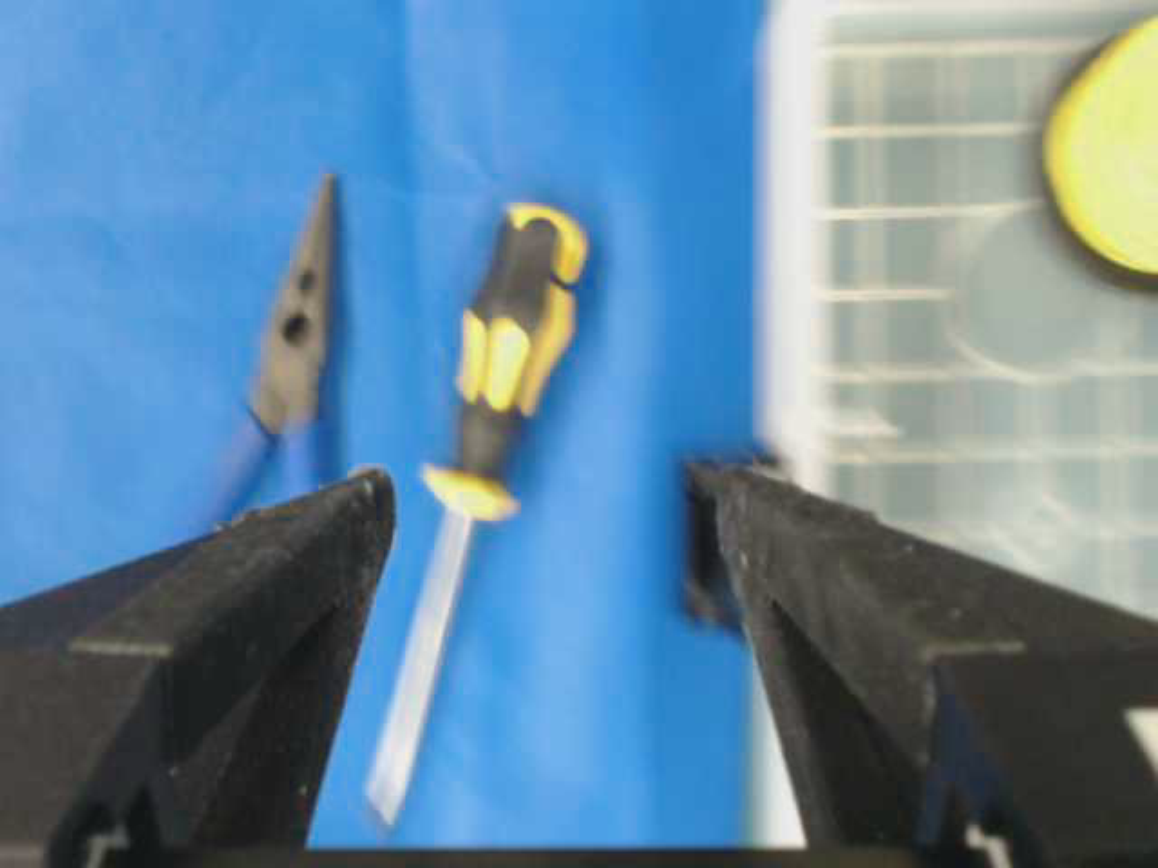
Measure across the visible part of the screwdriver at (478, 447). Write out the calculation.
Real span ≈ 17.7 cm
Edges: (368, 796), (554, 210)
Span in pixels = √((554 - 368)² + (796 - 210)²) = 615 px
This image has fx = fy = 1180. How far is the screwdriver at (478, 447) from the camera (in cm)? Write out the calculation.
Distance from the camera = focal length × real span / span in pixels = 1180 × 17.7 / 615 = 34.0 cm
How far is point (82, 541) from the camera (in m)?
0.350
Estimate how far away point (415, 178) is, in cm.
34.8
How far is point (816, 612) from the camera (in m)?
0.115
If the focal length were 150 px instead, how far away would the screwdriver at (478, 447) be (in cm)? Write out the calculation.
Distance from the camera = focal length × real span / span in pixels = 150 × 17.7 / 615 = 4.3 cm
